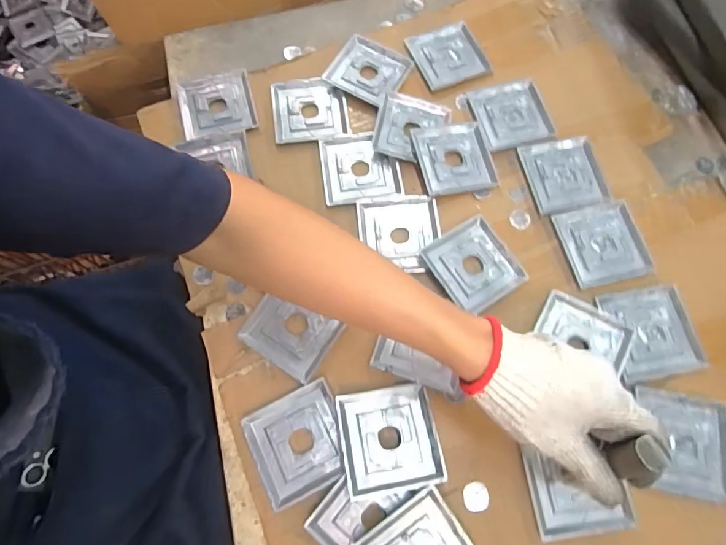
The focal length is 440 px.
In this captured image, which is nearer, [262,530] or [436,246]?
[262,530]

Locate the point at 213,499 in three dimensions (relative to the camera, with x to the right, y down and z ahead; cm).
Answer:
(-15.0, 22.8, 45.8)

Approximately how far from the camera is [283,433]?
43.4 cm

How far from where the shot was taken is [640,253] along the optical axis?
48.9 cm

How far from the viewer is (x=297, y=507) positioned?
417mm

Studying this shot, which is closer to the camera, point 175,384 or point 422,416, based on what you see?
point 422,416

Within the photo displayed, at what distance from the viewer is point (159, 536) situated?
436 mm

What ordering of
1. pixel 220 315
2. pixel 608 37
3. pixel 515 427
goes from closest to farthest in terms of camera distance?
pixel 515 427
pixel 220 315
pixel 608 37

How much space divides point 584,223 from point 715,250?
145 millimetres

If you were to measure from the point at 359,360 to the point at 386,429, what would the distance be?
0.071 meters

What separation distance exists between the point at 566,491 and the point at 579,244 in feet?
0.830

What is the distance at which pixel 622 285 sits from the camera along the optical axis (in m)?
0.473

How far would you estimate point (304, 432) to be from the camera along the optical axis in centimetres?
43.7

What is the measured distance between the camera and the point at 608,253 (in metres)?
0.487

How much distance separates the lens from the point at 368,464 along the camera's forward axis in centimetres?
41.1

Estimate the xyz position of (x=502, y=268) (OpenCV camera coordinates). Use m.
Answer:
(0.153, -0.005, 0.481)

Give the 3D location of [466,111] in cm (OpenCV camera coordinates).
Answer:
(13.1, -20.3, 54.9)

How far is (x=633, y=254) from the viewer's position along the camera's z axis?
48.7 centimetres

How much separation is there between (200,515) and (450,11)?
2.201ft

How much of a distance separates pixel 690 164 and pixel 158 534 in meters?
0.702

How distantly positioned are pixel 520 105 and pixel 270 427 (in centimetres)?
47.1

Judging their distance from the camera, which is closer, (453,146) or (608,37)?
(453,146)

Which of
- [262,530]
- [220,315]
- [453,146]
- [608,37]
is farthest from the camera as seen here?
[608,37]
